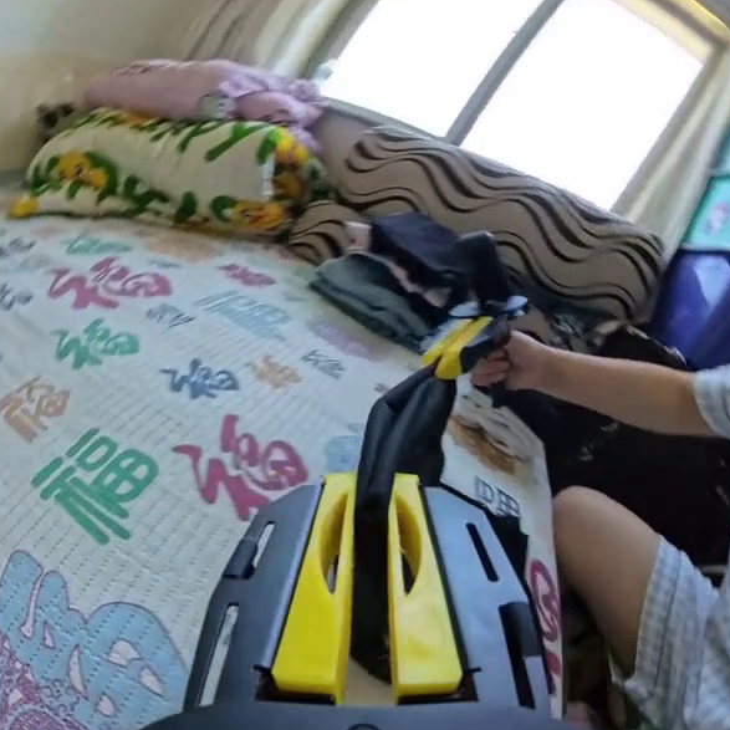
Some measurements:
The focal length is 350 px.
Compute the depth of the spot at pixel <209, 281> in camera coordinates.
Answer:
65.1 centimeters.
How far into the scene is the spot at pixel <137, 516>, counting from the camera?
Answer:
22.3 centimeters.
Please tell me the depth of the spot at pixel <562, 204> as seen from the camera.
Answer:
92.1 centimeters.
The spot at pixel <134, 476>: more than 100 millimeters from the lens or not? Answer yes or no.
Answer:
Yes.
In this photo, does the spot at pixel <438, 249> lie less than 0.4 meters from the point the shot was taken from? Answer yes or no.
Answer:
No.
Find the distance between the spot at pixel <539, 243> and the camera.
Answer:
94.1 centimeters.
